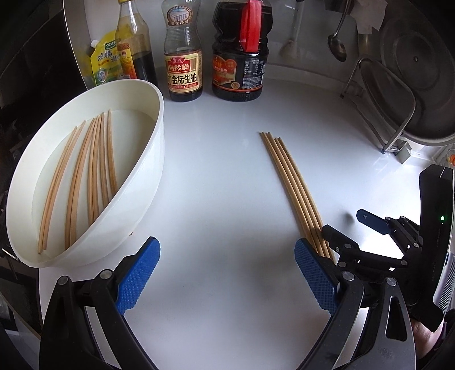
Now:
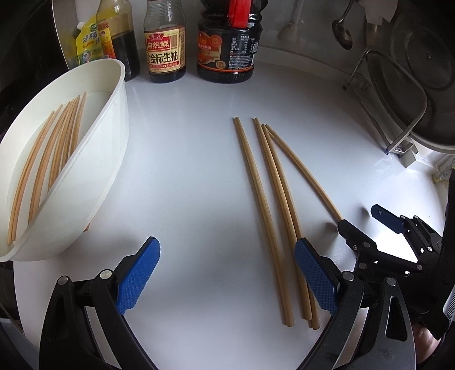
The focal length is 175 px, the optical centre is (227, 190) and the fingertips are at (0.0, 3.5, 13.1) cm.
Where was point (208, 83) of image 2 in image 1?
[223, 102]
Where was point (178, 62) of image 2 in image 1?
[197, 83]
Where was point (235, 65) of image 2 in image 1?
[248, 85]
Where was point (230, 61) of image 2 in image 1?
[244, 82]
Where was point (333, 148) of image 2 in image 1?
[334, 154]
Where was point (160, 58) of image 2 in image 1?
[181, 79]
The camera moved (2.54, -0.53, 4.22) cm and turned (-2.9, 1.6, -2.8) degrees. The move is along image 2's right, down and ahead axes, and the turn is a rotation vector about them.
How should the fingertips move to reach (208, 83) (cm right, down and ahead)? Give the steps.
In image 1: (223, 102)
Lens distortion: too large to triangulate
Depth: about 24.8 cm
Right of the camera: about -3.2 cm
Down from the camera: about -17.5 cm
Offset = (right, down, depth) - fingertips = (-3.2, -17.5, 24.8) - (0.0, 3.5, 13.1) = (-3.2, -21.0, 11.7) cm
Between the fingers? no
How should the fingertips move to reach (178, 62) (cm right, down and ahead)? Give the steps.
In image 1: (197, 83)
Lens distortion: too large to triangulate
Depth: about 21.7 cm
Right of the camera: about -7.8 cm
Down from the camera: about -20.5 cm
Offset = (right, down, depth) - fingertips = (-7.8, -20.5, 21.7) - (0.0, 3.5, 13.1) = (-7.8, -24.0, 8.6) cm
Between the fingers? no
